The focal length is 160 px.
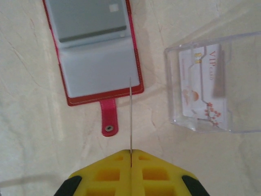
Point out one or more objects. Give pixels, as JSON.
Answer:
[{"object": "thin pale card", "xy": [130, 109]}]

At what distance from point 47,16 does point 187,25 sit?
0.576 feet

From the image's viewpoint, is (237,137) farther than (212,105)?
Yes

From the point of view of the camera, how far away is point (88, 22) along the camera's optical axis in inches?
7.69

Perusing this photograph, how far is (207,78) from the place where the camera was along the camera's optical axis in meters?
0.183

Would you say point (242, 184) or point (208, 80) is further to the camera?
point (242, 184)

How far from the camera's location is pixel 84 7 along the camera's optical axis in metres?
0.192

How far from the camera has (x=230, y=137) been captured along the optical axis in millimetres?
236

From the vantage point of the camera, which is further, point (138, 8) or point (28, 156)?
point (28, 156)

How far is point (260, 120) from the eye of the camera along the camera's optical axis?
23.4 cm

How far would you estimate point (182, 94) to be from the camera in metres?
0.223

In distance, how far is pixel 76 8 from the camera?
0.630ft

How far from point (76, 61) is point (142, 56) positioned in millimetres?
85

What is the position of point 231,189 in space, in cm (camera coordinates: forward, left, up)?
(25.0, -16.2, -14.3)

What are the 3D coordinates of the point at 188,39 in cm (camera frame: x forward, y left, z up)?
(21.2, -7.9, 7.9)

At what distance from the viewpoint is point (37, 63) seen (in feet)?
0.686

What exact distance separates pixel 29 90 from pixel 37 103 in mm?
21

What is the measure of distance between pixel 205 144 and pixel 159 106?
3.65 inches
